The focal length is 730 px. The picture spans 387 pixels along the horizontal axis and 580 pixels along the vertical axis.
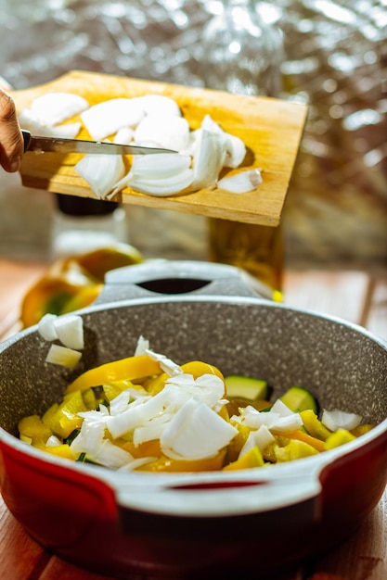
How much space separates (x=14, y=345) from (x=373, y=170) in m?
1.05

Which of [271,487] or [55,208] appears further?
[55,208]

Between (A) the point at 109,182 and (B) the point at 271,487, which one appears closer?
(B) the point at 271,487

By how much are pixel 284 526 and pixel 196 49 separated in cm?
128

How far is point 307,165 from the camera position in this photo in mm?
1620

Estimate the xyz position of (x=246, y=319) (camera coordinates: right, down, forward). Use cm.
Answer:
(7, 4, 91)

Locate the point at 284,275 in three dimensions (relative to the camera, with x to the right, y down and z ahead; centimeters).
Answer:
(20, -3, 160)

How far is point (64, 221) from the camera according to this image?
4.54 ft

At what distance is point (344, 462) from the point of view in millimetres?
551

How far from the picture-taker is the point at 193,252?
5.70 ft

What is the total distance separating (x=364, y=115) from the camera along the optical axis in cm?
157

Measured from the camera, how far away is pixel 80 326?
0.87 meters

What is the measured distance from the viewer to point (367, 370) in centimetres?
80

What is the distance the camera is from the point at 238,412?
82 cm

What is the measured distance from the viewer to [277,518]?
0.49 m

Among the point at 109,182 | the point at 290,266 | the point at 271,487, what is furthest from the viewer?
the point at 290,266

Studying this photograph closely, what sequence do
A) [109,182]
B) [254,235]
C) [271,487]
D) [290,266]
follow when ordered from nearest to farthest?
[271,487] < [109,182] < [254,235] < [290,266]

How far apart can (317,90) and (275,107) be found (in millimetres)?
548

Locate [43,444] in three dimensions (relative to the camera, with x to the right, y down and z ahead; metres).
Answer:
(-0.16, 0.16, 0.75)

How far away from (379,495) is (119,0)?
50.4 inches

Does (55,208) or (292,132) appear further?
(55,208)

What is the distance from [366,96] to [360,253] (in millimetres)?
351

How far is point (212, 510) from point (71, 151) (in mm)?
540
